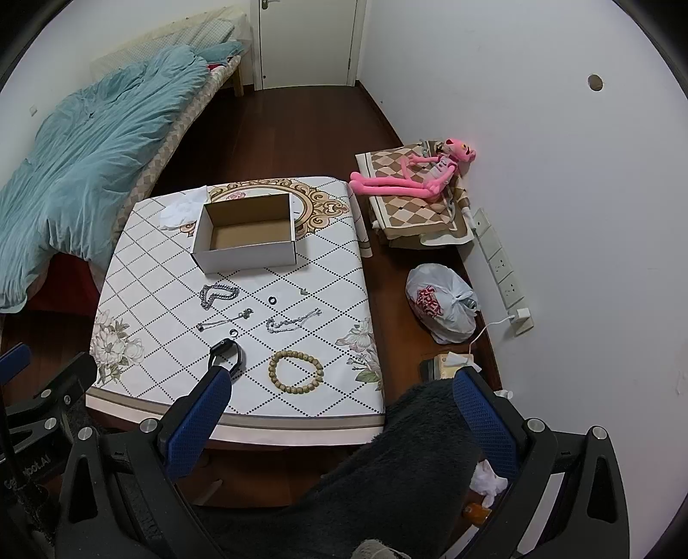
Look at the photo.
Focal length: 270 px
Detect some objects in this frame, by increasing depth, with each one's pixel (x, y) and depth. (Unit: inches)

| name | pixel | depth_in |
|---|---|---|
| beaded bracelet | [318, 378] | 15.2 |
| silver necklace | [206, 303] | 16.8 |
| silver necklace | [291, 324] | 16.8 |
| white cardboard box | [256, 231] | 19.9 |
| white cloth | [187, 210] | 20.3 |
| power outlet | [520, 327] | 26.6 |
| power outlet | [511, 293] | 27.9 |
| power outlet | [500, 266] | 29.4 |
| pink panther plush toy | [454, 151] | 30.6 |
| white plastic bag | [437, 296] | 30.6 |
| power outlet | [489, 242] | 30.9 |
| power outlet | [482, 224] | 31.8 |

